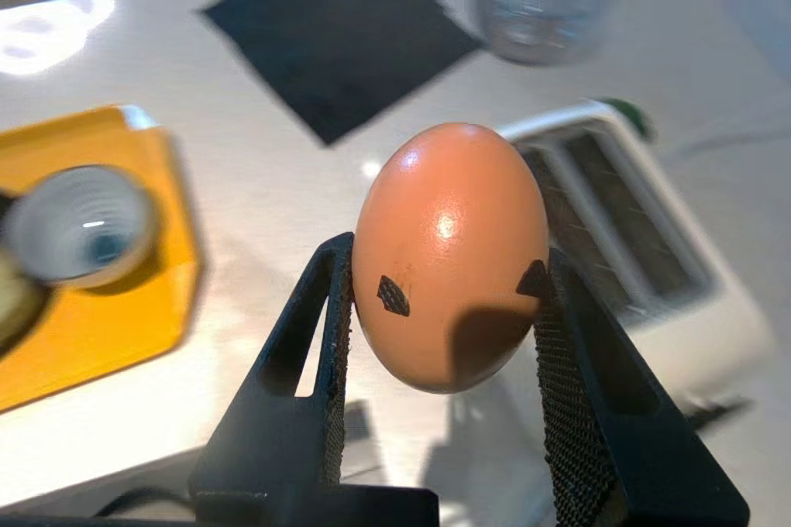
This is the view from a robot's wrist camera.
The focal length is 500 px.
In camera coordinates, the small bowl near x=78, y=233 has a depth of 47.1cm.
Side to side, the width of the small bowl near x=78, y=233 is about 11.9cm.
